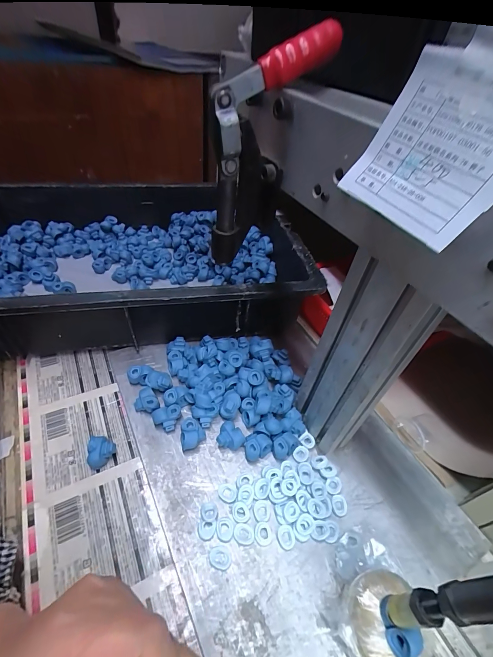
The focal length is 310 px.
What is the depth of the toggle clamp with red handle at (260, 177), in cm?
24.5
